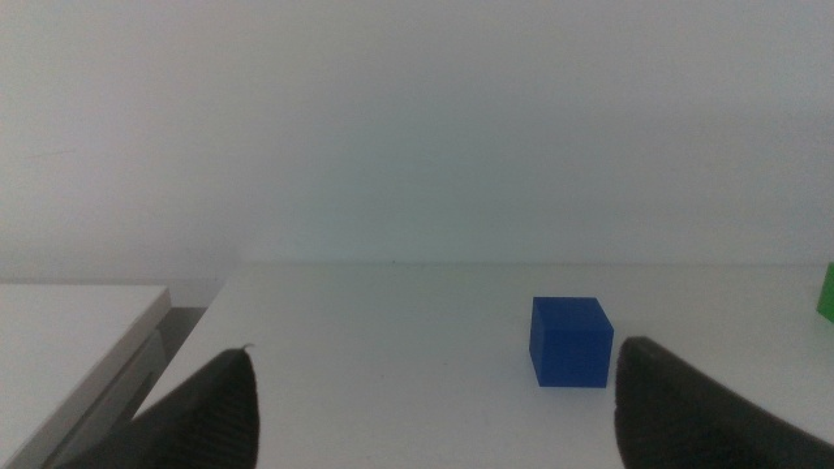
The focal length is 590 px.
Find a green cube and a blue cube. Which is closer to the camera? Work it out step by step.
Green cube: at (826, 289), depth ≈ 54.5 cm
Blue cube: at (571, 341), depth ≈ 43.5 cm
Depths: 43.5 < 54.5
Answer: blue cube
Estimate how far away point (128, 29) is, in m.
0.565
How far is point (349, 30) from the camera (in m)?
0.565
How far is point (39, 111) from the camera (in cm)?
59.2
